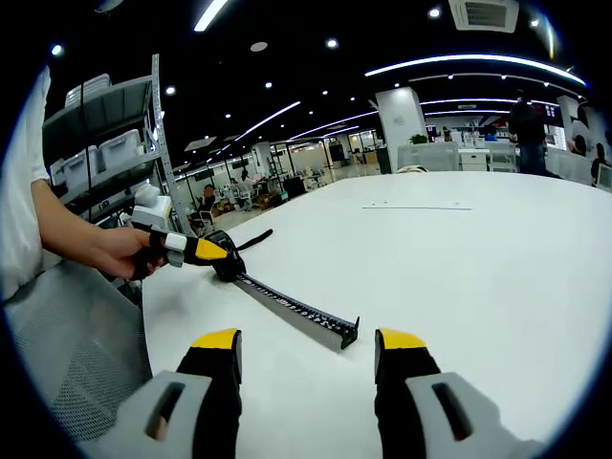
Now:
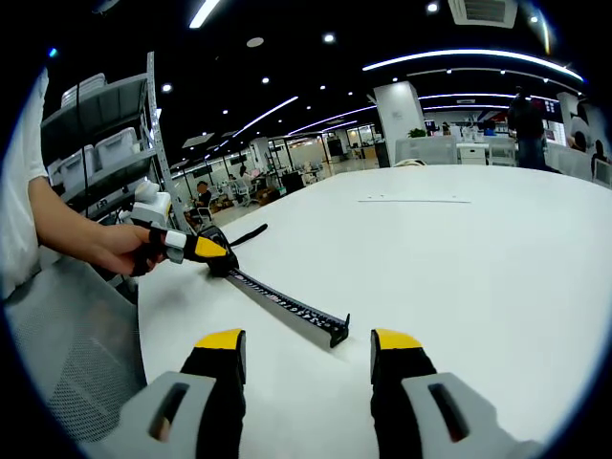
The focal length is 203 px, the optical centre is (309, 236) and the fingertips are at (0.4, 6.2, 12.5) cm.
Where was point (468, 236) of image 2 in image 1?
[469, 242]
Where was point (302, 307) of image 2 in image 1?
[312, 311]
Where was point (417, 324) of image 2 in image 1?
[421, 325]
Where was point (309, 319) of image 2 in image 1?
[319, 323]
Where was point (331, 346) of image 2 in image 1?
[341, 348]
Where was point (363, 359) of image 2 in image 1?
[369, 359]
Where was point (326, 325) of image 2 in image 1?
[337, 327]
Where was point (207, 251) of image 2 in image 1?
[208, 253]
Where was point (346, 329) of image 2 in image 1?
[356, 331]
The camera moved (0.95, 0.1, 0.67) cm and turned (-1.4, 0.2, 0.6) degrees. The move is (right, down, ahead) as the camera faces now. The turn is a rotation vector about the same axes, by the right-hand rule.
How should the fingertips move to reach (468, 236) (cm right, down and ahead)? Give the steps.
In image 1: (469, 242)
Lens distortion: too large to triangulate
Estimated depth ≈ 23.4 cm
Right of the camera ≈ 23.6 cm
Down from the camera ≈ 0.0 cm
Offset = (right, down, depth) - fingertips = (23.6, 0.0, 23.4) - (0.4, 6.2, 12.5) = (23.2, -6.2, 10.9) cm
Would closing now pinch that exact spot? no
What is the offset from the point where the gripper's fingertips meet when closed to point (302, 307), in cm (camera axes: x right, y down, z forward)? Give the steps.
In image 1: (312, 311)
Lens distortion: small
Without the rotation = (312, 311) rotated by (1.4, -0.2, -0.6) degrees = (312, 305)
Parallax in x = 312 - 302 = 10 px
Pixels from centre = 312 - 309 = 3 px
Depth = (focal length · move right - pixels from centre · move ahead) / parallax = (203 · 0.95 - 3 · 0.67) / 10 = (192.85 - 2.01) / 10 = 190.84 / 10 = 19.1 cm
Right of the camera ≈ -0.6 cm
Down from the camera ≈ 6.9 cm
Offset = (right, down, depth) - fingertips = (-0.6, 6.9, 19.1) - (0.4, 6.2, 12.5) = (-1.0, 0.7, 6.6) cm
Would closing now pinch that exact spot? no
